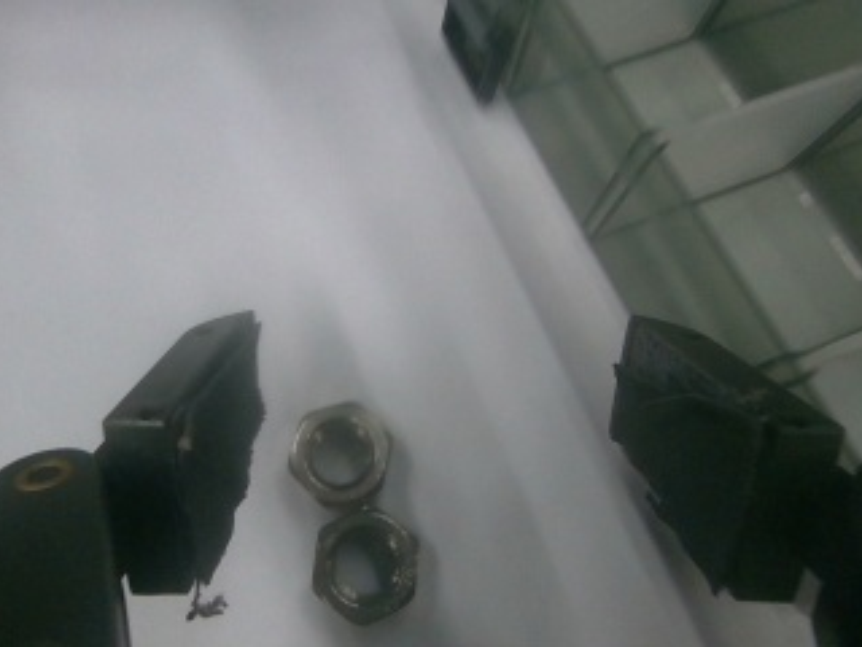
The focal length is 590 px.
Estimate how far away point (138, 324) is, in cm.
14.7
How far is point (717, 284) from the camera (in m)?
0.106
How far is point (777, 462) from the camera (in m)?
0.065
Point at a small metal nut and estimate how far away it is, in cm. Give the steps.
Pixel: (365, 532)
Edges: (316, 566), (416, 566)
Span in the image = 416 − 316 = 100 px
Physical span ≈ 2.0 cm
Depth = focal length × physical span ÷ span in the image = 590 × 2.0 ÷ 100 = 11.8 cm
